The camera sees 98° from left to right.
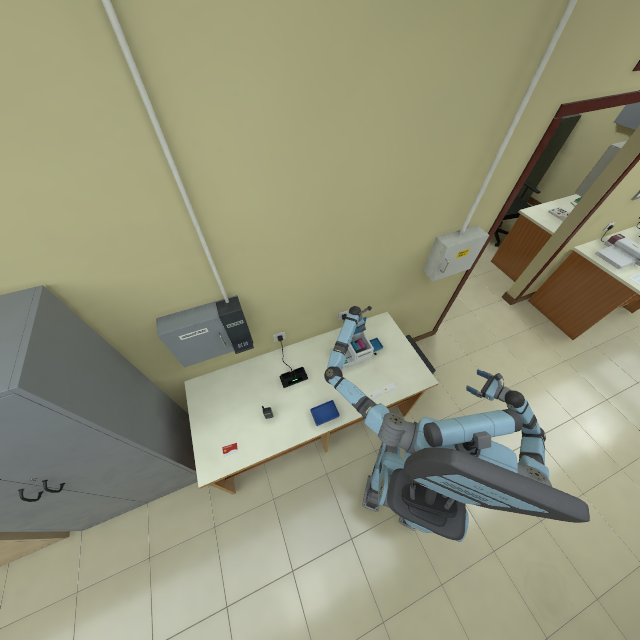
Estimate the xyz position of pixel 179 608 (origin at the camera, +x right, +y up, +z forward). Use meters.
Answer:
(-0.913, -1.875, 1.809)

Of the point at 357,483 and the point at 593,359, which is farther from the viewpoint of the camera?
the point at 593,359

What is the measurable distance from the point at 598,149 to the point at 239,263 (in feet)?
16.843

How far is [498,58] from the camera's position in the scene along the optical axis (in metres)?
1.119

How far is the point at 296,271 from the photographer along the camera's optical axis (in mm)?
1566

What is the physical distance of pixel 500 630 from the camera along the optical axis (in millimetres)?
1755

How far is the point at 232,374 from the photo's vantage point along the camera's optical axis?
193.4cm

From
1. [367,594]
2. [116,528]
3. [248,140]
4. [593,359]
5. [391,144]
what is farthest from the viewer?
[593,359]

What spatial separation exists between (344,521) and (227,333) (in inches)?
66.21

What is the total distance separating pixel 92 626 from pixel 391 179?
10.489 ft

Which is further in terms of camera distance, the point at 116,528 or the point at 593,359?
the point at 593,359

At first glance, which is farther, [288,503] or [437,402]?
[437,402]

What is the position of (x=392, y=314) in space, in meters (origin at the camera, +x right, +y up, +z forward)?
(0.623, 0.047, 2.391)

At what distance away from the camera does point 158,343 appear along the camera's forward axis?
156.7cm

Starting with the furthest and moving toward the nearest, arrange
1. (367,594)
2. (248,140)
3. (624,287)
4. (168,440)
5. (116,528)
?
(624,287) > (116,528) > (367,594) > (168,440) > (248,140)

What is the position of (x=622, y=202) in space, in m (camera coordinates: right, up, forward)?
(2.717, 1.055, 2.501)

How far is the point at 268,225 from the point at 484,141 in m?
1.166

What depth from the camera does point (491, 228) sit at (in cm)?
198.3

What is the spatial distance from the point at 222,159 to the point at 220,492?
2.318 meters

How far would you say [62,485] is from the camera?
1.358m

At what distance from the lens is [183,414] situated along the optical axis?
213.6 cm

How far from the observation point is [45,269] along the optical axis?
105.0 cm

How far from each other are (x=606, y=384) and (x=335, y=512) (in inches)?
114.47
